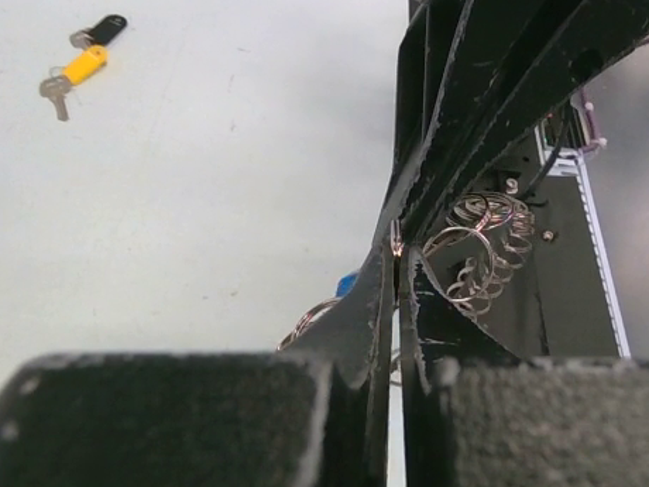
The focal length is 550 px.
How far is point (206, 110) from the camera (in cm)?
50.7
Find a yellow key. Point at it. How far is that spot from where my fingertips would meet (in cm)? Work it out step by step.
Where the fingertips would meet: at (395, 256), depth ≈ 14.9 cm
Yellow key: at (89, 62), depth ≈ 50.8 cm
Forward = object depth − fingertip depth = 50.8 − 14.9 = 35.9 cm
Right of the fingertips ≈ -28.9 cm
Down from the fingertips ≈ -13.6 cm
Total distance = √(forward² + right² + down²) = √(35.9² + (-28.9)² + (-13.6)²) = 48.1 cm
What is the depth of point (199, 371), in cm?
3.4
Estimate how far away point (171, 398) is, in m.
0.033
